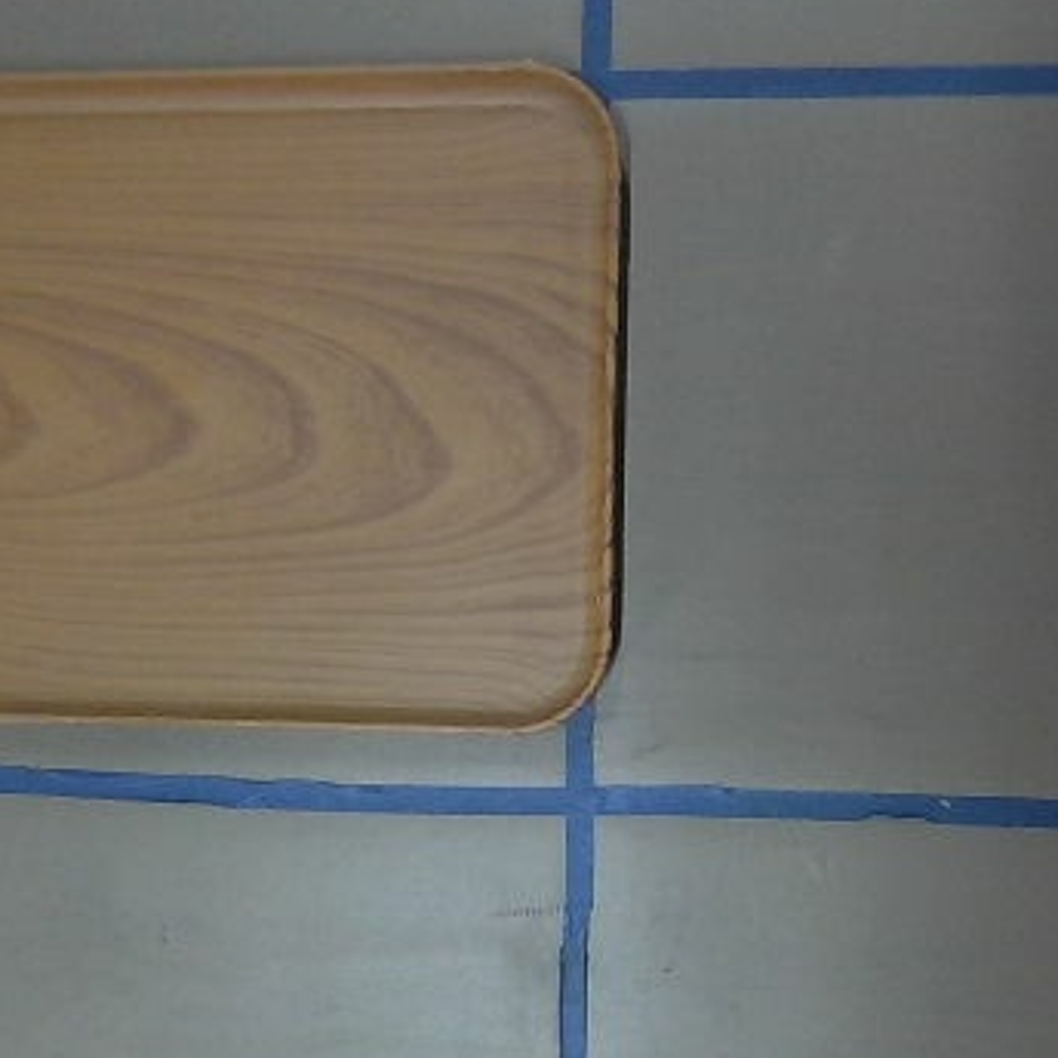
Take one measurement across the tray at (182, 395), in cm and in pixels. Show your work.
Physical size ~ 22.1 cm
Edges: (182, 75), (182, 718)
Size in the image = 718 - 75 = 643 px
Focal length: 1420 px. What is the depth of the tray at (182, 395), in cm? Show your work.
Distance = focal length * physical size / size in the image = 1420 * 22.1 / 643 = 48.8 cm
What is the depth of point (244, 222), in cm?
48.9
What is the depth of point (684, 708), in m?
0.48
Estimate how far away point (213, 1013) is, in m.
0.51
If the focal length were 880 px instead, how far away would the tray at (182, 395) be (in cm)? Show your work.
Distance = focal length * physical size / size in the image = 880 * 22.1 / 643 = 30.2 cm
